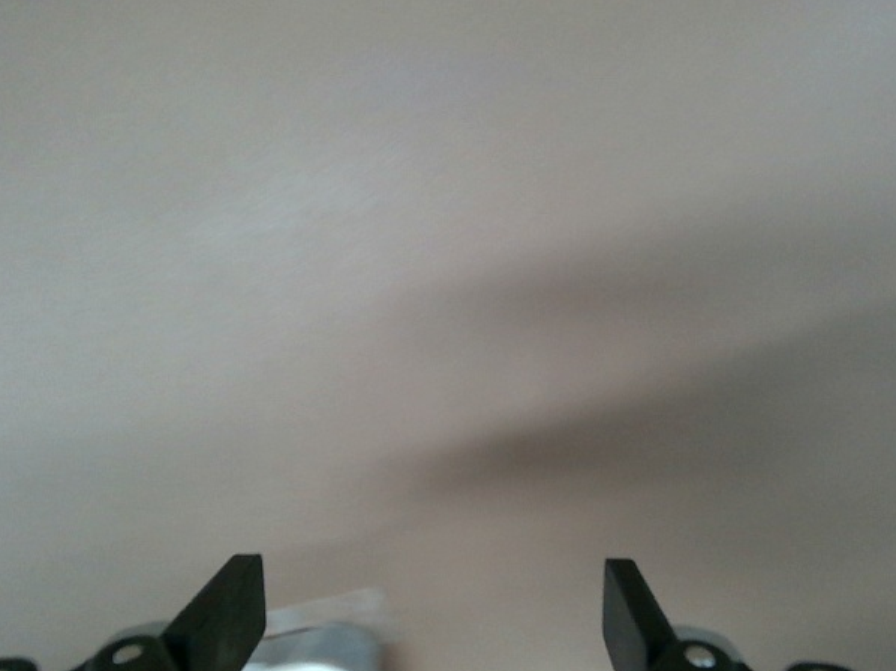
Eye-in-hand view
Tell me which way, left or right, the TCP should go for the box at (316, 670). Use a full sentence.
The lateral correction needed for the box at (316, 670) is to the left.
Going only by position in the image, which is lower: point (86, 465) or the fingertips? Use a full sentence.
In the image, the fingertips appear lower than point (86, 465).
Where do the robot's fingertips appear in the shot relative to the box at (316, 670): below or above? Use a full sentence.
In the shot, the robot's fingertips are above the box at (316, 670).
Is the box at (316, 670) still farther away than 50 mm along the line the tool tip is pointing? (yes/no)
yes
